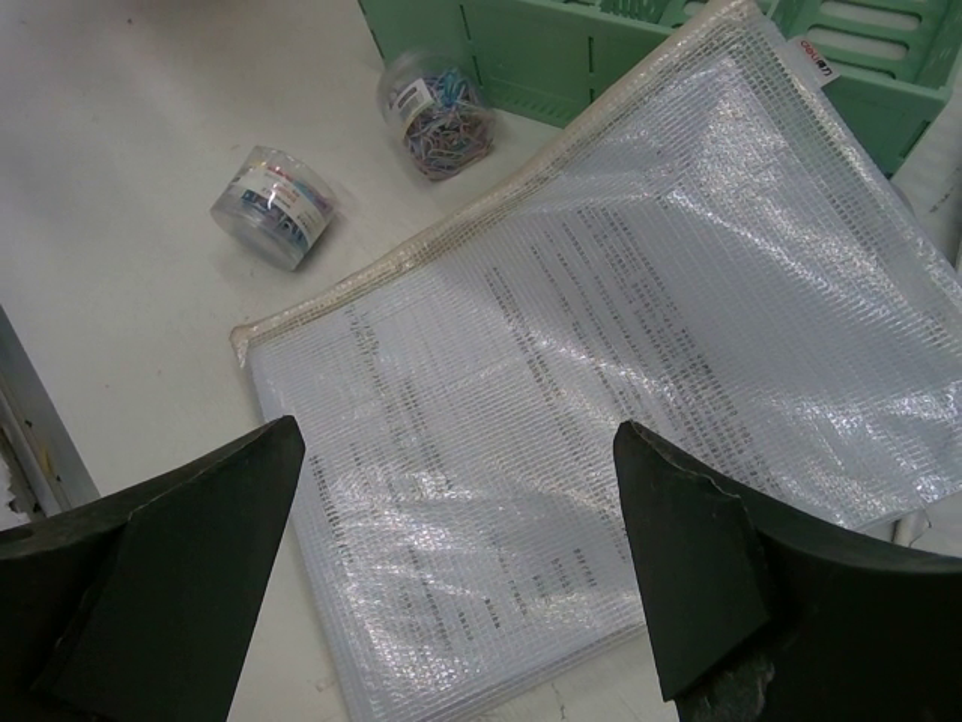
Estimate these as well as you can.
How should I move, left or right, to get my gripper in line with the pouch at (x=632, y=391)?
Right
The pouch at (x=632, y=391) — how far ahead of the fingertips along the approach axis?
9.3 cm
